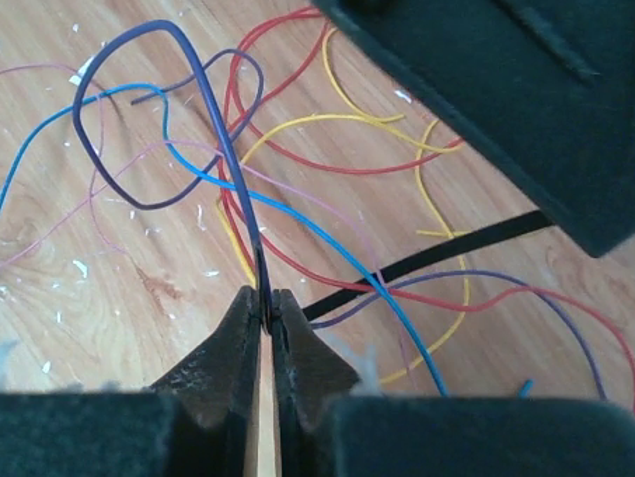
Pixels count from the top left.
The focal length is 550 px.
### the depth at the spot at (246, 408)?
2.8 in.

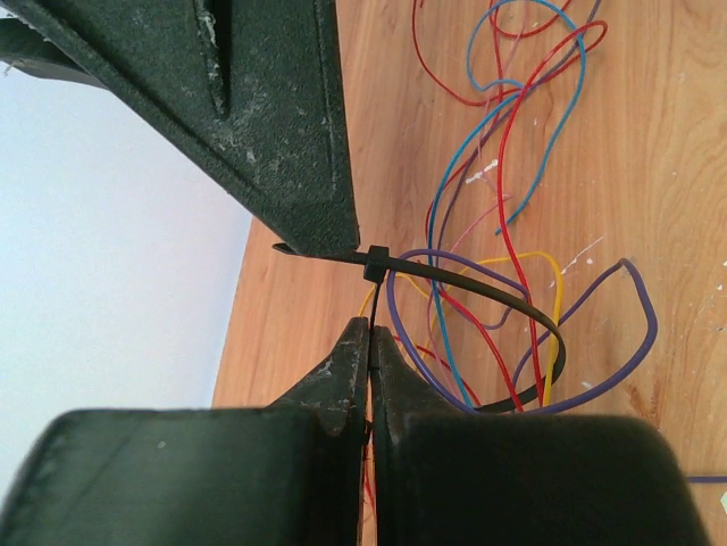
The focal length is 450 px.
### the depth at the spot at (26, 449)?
18.2 in.

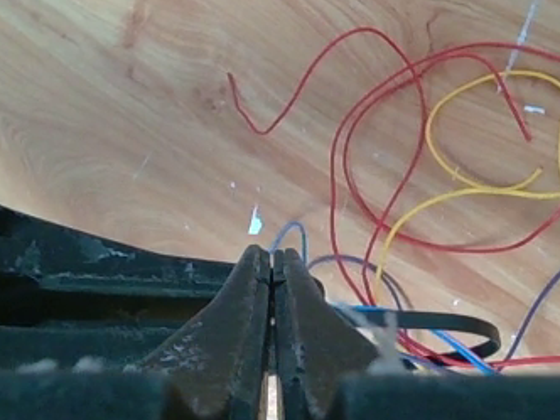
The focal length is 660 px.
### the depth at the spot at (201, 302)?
6.4 in.

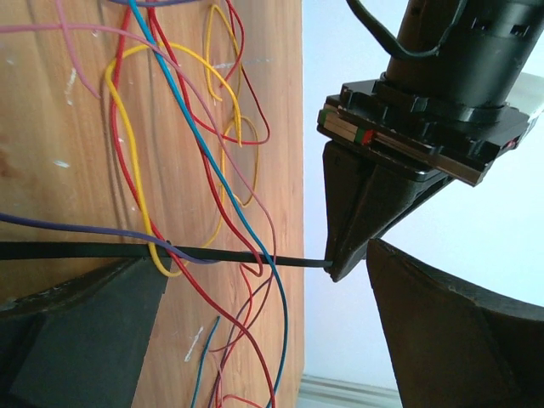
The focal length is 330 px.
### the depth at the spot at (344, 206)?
6.8 in.

